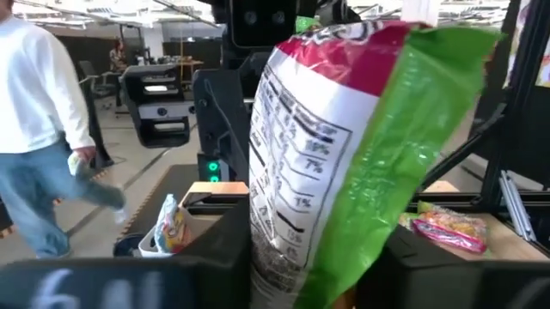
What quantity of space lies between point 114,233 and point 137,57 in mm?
4285

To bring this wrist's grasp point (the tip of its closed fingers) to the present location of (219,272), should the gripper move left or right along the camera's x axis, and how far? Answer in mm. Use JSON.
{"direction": "left", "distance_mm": 19}

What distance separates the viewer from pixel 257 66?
191mm

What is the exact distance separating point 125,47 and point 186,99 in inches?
235.16

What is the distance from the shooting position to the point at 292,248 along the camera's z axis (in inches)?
2.77

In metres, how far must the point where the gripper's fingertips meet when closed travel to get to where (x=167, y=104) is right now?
0.135

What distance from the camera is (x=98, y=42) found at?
16.184 feet

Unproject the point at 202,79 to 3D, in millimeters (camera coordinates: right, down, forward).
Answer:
(-45, -47, 167)

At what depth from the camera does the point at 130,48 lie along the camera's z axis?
16.889 ft

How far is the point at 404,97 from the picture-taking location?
0.179 ft

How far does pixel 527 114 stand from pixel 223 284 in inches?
29.82

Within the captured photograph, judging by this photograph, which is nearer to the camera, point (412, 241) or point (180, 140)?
point (412, 241)

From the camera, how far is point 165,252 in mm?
425

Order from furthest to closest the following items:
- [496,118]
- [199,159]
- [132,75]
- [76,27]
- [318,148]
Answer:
1. [76,27]
2. [199,159]
3. [496,118]
4. [132,75]
5. [318,148]

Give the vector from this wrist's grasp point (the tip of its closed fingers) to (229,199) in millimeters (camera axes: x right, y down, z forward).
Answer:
(-132, 90, 601)

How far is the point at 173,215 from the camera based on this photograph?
0.469 meters

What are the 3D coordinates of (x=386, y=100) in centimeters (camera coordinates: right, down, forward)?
(2.2, -1.1, 5.5)

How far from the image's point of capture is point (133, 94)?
187mm

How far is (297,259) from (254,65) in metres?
0.150

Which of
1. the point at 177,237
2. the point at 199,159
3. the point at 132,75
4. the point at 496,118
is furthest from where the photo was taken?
the point at 199,159

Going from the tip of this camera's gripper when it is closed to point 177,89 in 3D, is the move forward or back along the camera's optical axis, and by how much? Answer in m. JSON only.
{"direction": "forward", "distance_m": 0.086}

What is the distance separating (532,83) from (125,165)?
3549 mm

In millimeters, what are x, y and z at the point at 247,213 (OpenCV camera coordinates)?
(-9, 17, 84)

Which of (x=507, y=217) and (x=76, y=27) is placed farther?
(x=76, y=27)

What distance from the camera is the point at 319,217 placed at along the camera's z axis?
66 millimetres

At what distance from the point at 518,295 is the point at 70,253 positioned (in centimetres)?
233.4
